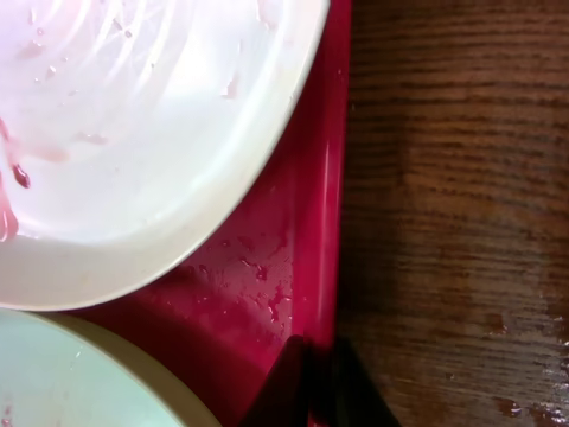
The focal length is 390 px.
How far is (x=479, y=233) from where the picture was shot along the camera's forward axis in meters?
0.089

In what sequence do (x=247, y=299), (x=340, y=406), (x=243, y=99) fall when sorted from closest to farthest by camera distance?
(x=340, y=406) < (x=243, y=99) < (x=247, y=299)

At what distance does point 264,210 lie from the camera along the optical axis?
10.0 centimetres

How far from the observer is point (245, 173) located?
0.083 meters

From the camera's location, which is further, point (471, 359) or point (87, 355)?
point (87, 355)

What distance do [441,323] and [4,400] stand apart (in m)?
0.143

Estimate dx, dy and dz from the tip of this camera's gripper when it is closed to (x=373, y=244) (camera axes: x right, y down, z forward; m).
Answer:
(0.015, -0.026, 0.003)

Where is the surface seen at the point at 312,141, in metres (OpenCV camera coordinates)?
(0.007, -0.017, 0.091)

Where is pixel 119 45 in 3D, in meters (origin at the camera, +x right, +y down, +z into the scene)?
(-0.041, -0.042, 0.099)

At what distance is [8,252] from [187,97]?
73 millimetres

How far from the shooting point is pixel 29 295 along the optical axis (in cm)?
11.0

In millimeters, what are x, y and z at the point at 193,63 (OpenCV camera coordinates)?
(-21, -35, 92)

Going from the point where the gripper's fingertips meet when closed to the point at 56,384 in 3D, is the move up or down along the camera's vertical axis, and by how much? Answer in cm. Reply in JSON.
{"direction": "down", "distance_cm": 2.0}

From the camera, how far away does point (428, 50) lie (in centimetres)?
8.6

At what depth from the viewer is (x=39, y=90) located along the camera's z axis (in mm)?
110

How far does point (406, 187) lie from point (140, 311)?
0.085m

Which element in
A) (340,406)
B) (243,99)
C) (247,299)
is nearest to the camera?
(340,406)

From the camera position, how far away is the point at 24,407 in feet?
0.442

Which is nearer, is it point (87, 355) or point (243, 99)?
point (243, 99)

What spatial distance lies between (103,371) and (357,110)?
0.107 meters

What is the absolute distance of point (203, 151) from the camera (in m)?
0.094

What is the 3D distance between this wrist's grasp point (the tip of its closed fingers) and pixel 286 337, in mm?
13

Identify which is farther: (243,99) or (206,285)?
(206,285)

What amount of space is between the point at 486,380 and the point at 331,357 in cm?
4.3

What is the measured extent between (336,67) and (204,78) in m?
0.031

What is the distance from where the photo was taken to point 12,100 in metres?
0.113

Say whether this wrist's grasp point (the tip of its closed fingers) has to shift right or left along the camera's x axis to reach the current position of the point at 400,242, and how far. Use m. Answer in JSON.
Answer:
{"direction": "right", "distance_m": 0.021}
